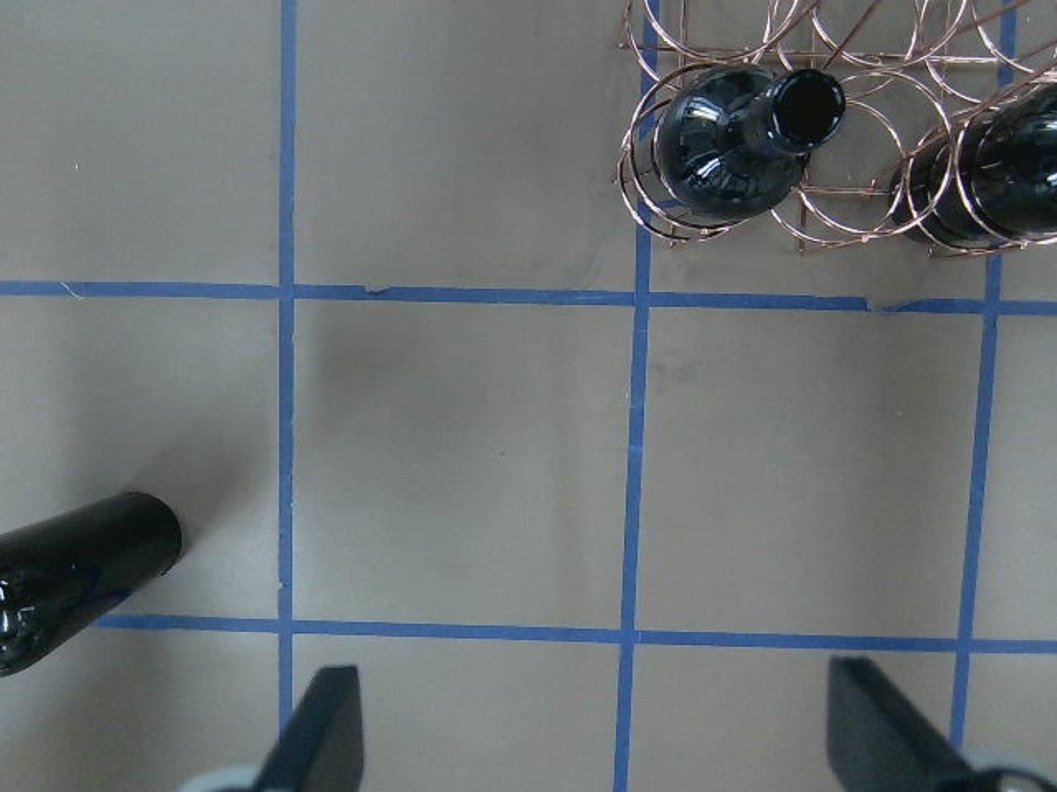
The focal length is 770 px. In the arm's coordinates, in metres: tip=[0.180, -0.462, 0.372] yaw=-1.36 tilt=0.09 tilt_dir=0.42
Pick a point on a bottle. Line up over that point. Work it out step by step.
Bottle: at (71, 565)
Where the gripper would land: (561, 464)
Error right in the picture: about -0.273 m
Error up in the picture: about -0.037 m
Picture right, in the arm's axes = (cos(yaw), sin(yaw)) = (cos(-1.36), sin(-1.36)) = (0.209, -0.978)
Picture up, in the arm's axes = (-sin(yaw), cos(yaw)) = (0.978, 0.209)
Move = error right * picture right + error up * picture up = -0.273 * (0.209, -0.978) + (-0.037) * (0.978, 0.209) = (-0.093, 0.259) m
Goal = tip + move = (0.180, -0.462) + (-0.093, 0.259) = (0.087, -0.203) m
Length of the move = sqrt((-0.093)^2 + 0.259^2) = 0.275 m
Already lined up (within 0.02 m)? 0.275 >= 0.02, so no
